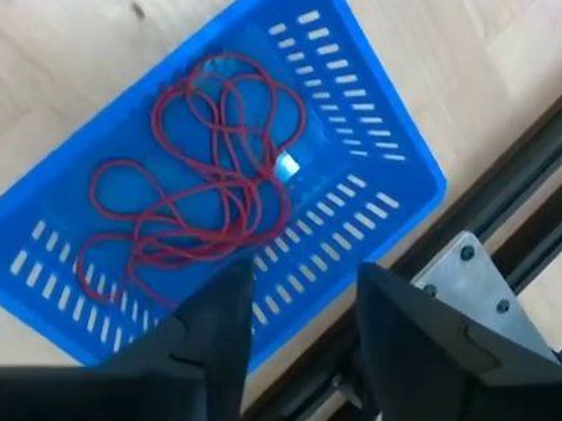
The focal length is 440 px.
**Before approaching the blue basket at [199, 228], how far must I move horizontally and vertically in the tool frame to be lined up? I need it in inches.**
Left by 1.7 inches, down by 1.2 inches

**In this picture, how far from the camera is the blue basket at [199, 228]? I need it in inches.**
~8.4 inches

